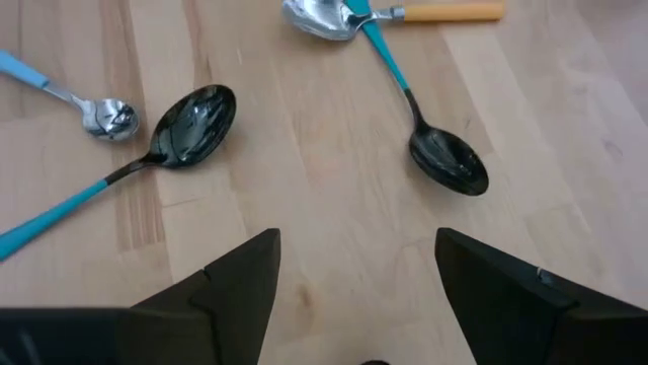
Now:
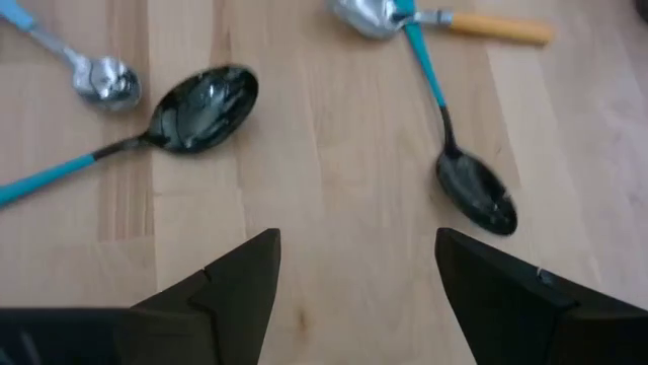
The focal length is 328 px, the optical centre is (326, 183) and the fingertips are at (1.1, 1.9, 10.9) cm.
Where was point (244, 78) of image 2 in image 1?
[221, 94]
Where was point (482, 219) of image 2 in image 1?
[457, 184]
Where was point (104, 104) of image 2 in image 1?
[110, 137]
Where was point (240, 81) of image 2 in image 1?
[218, 97]
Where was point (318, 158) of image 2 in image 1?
[300, 155]
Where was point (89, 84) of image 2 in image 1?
[95, 122]
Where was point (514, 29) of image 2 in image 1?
[466, 12]
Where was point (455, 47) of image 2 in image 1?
[412, 37]
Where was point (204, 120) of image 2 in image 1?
[193, 135]
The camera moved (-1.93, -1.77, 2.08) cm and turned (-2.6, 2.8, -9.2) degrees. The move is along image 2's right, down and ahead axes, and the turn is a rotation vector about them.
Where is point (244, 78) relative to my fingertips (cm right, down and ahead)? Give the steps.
In image 1: (221, 94)
Lens distortion: small
Without the rotation = (221, 94) rotated by (2.6, -2.8, 9.2) degrees = (219, 59)
Parallax in x = 219 - 244 = -25 px
Pixels from centre = 219 - 326 = -107 px
Depth = (focal length × move right - pixels from centre × move ahead) / parallax = (328 × (-1.93) - (-107) × 2.08) / (-25) = (-633.04 - (-222.56)) / (-25) = -410.48 / (-25) = 16.4 cm
Right of the camera = (x - centre x) × depth / focal length = (244 - 326) × 16.4 / 328 = -4.1 cm
Down from the camera = (y - centre y) × depth / focal length = (78 - 183) × 16.4 / 328 = -5.2 cm
Offset = (right, down, depth) - fingertips = (-4.1, -5.2, 16.4) - (1.1, 1.9, 10.9) = (-5.2, -7.1, 5.5) cm
Between the fingers? no
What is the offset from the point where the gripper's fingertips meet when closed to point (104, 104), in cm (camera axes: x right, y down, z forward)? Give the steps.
In image 1: (110, 137)
Lens distortion: small
Without the rotation = (110, 137) rotated by (2.6, -2.8, 9.2) degrees = (96, 83)
Parallax in y = 83 - 104 = -21 px
Pixels from centre = 83 - 183 = -100 px
Depth = (focal length × move down - pixels from centre × move ahead) / parallax = (328 × (-1.77) - (-100) × 2.08) / (-21) = (-580.56 - (-208)) / (-21) = -372.56 / (-21) = 17.7 cm
Right of the camera ≈ -12.1 cm
Down from the camera ≈ -4.3 cm
Offset = (right, down, depth) - fingertips = (-12.1, -4.3, 17.7) - (1.1, 1.9, 10.9) = (-13.2, -6.2, 6.8) cm
Between the fingers? no
